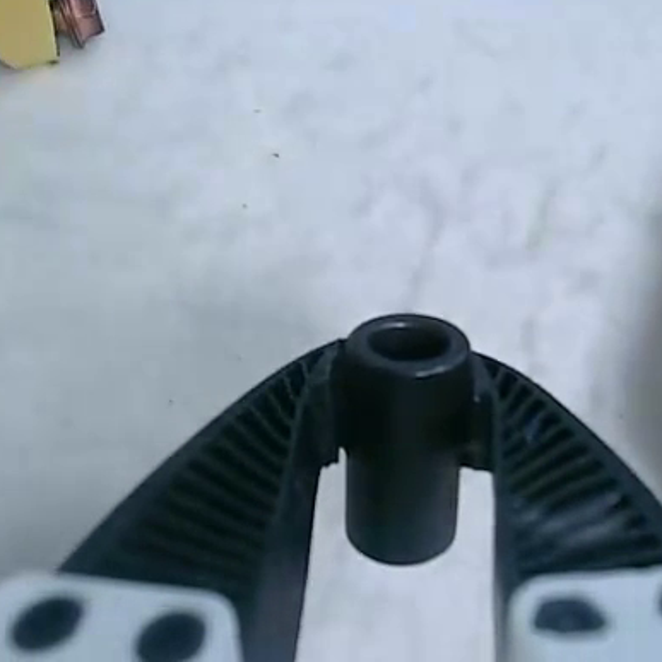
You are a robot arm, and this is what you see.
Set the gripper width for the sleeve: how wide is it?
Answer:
22mm
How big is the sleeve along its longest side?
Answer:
42mm
